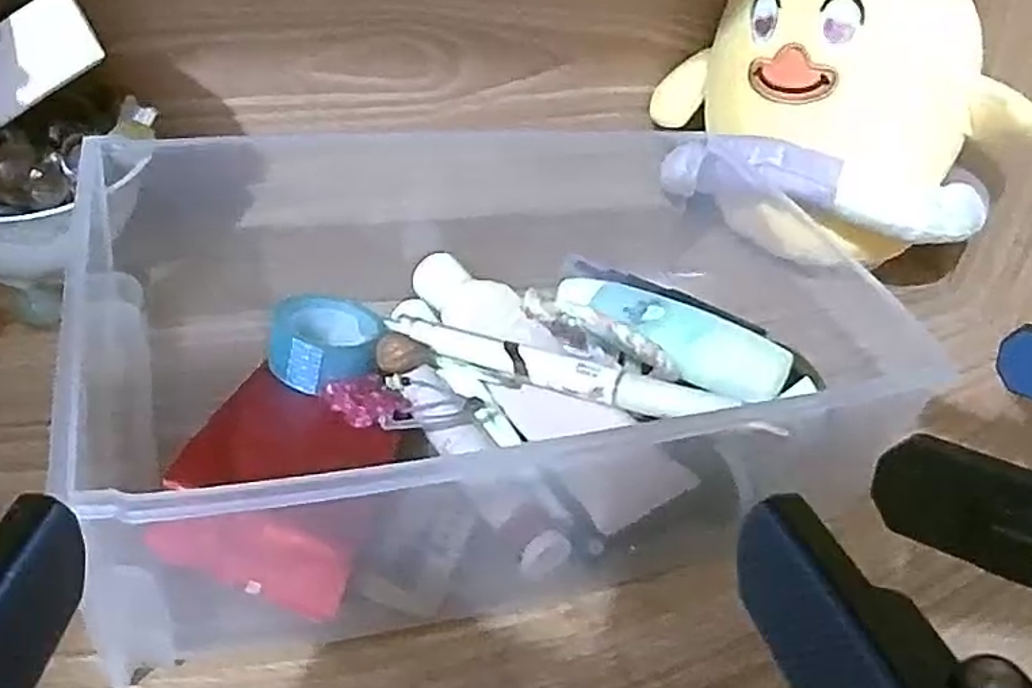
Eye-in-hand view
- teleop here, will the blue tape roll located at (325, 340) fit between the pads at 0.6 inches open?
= No
